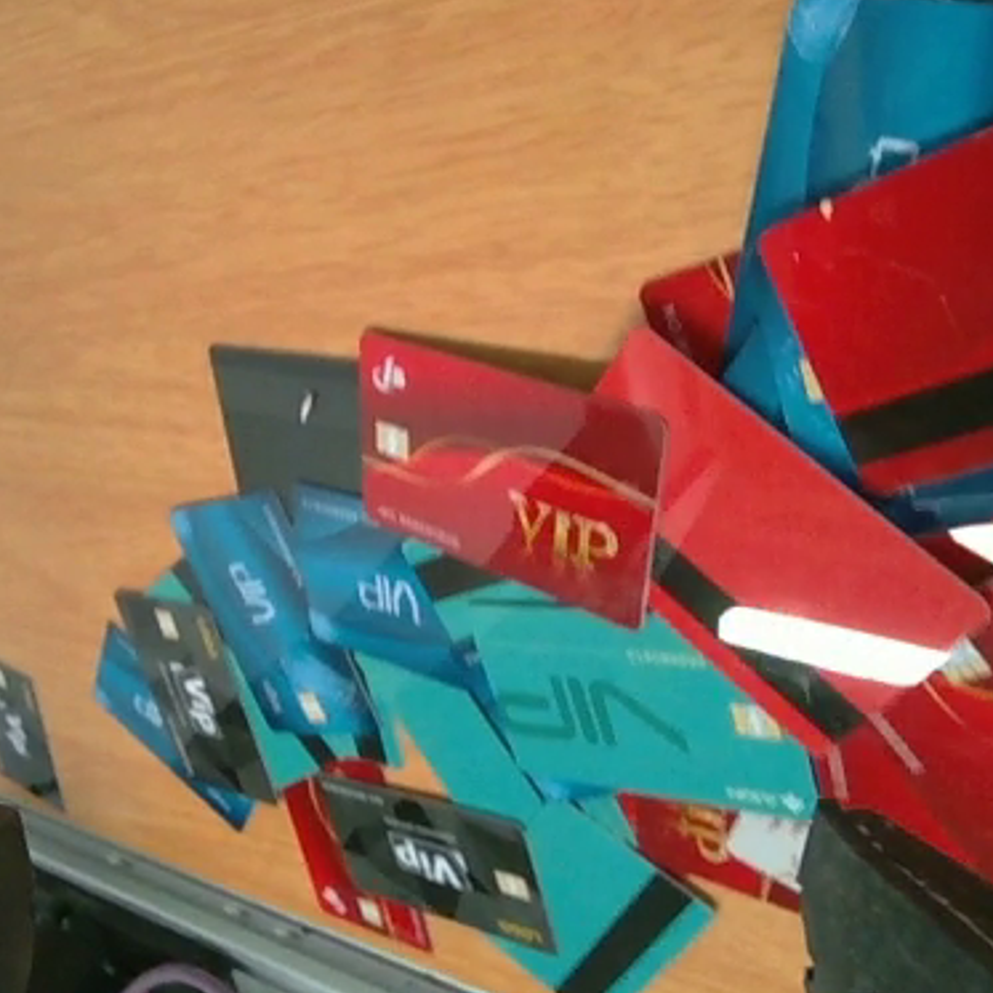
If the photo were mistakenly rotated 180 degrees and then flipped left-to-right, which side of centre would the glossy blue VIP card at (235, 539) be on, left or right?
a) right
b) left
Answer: b
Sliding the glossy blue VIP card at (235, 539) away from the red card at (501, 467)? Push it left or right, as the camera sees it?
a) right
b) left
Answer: b
